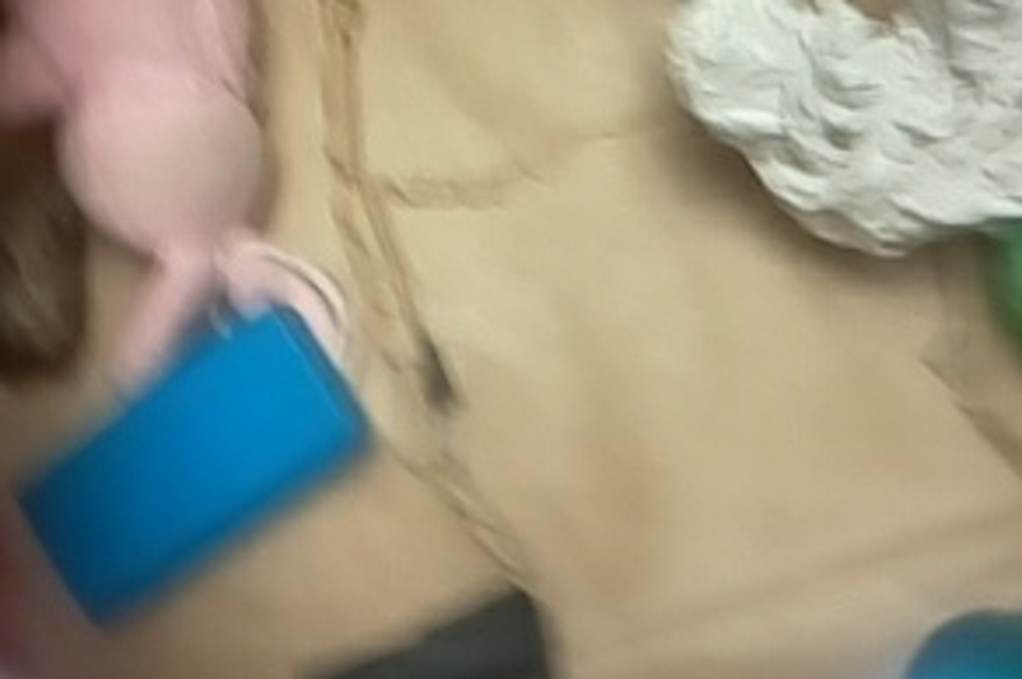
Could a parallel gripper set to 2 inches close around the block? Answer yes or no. Yes.
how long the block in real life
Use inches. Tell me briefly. About 2.4 inches.
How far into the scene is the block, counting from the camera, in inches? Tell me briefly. 7.8 inches or so.
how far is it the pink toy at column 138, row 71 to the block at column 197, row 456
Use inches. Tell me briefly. Roughly 2.6 inches in a straight line.
